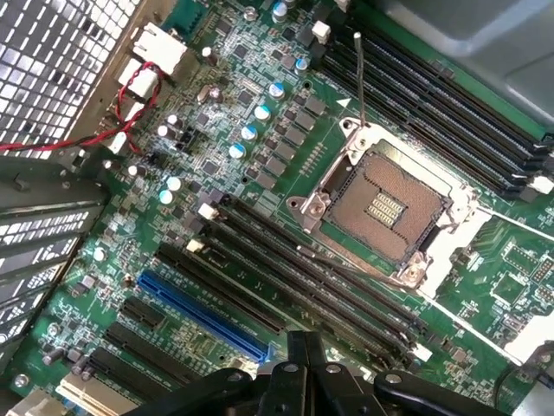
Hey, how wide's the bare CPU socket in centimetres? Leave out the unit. 5.8
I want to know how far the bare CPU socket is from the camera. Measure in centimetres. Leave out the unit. 20.5
